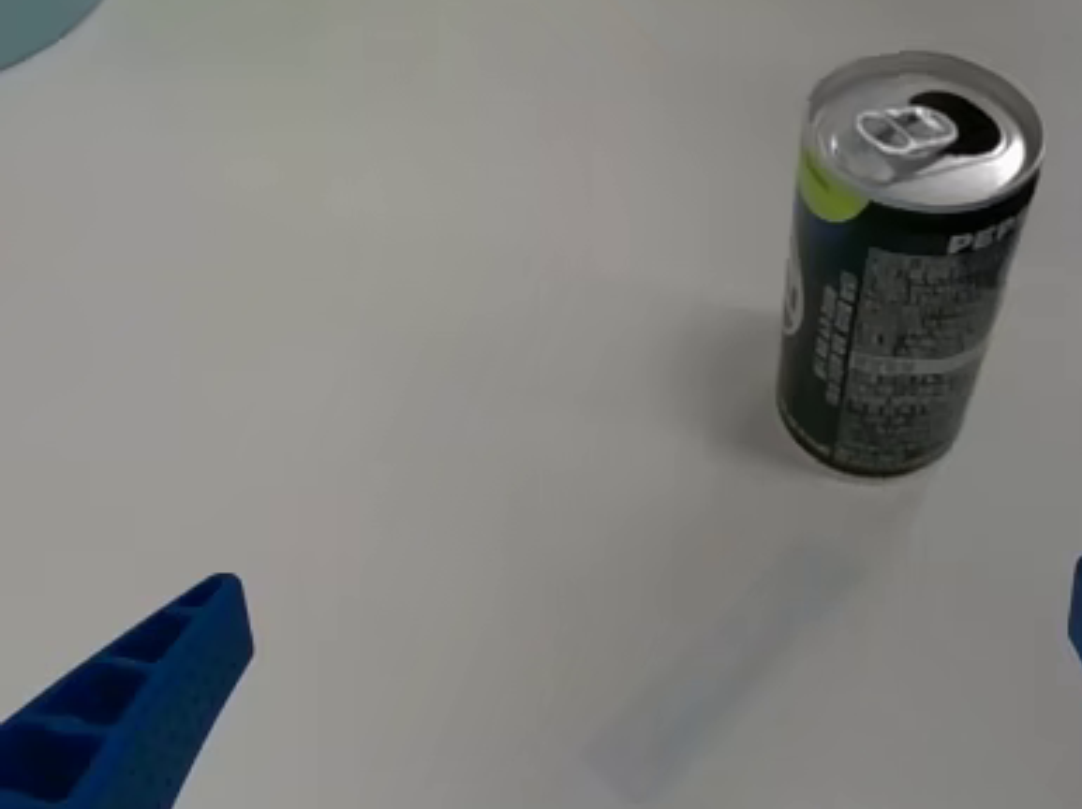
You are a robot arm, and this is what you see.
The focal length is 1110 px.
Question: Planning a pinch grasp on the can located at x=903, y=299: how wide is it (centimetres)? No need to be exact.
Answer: 5 cm.

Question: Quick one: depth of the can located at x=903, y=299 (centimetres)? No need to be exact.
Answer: 24 cm.

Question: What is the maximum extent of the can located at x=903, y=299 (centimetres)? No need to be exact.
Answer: 11 cm.

